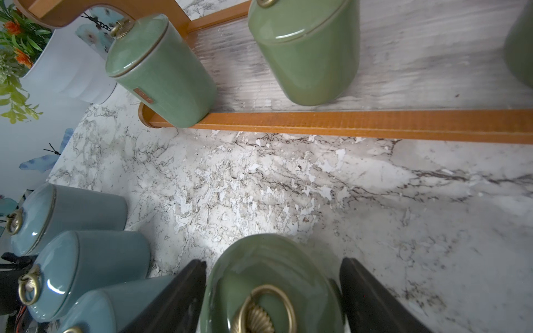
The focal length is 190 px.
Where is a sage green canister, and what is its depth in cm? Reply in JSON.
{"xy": [306, 32], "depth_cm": 11.0}
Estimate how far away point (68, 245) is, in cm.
17.9
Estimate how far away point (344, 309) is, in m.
0.091
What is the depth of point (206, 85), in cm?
22.2
